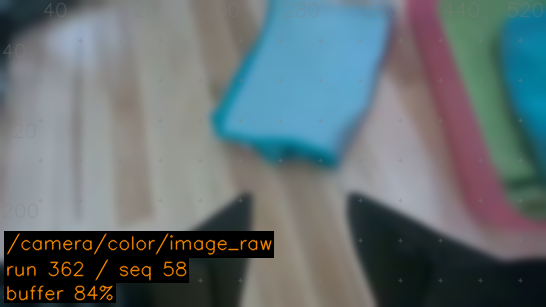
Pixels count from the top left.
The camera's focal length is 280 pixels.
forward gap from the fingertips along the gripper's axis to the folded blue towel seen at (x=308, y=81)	181 mm
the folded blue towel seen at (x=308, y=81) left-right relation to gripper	right
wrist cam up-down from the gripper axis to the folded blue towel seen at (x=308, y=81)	28 mm up
